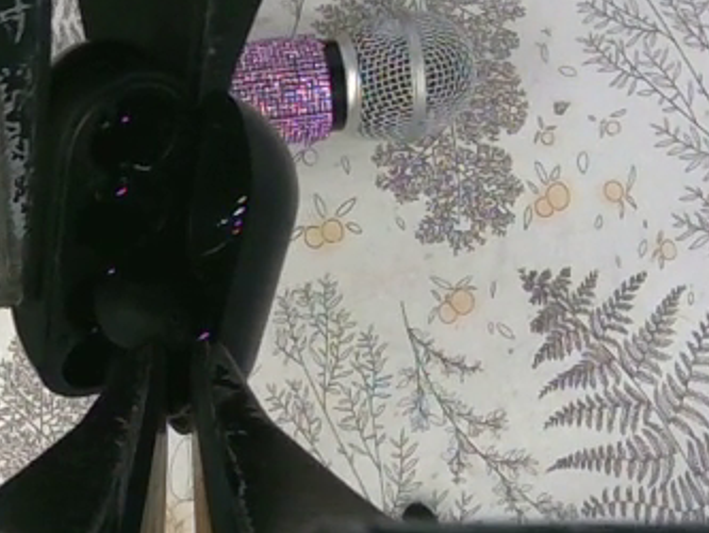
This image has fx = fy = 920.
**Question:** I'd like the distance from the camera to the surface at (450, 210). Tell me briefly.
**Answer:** The camera is 39.4 cm from the surface at (450, 210).

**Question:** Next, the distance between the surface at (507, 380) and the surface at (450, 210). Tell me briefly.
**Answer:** Estimated: 7.4 cm.

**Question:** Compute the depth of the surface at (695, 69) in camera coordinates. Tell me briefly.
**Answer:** Close to 41.9 cm.

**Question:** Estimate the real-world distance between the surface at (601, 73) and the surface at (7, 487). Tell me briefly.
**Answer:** 36.7 cm

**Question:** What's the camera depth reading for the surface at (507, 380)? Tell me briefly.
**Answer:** The camera is 39.9 cm from the surface at (507, 380).

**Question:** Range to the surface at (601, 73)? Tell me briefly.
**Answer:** Its depth is about 41.0 cm.

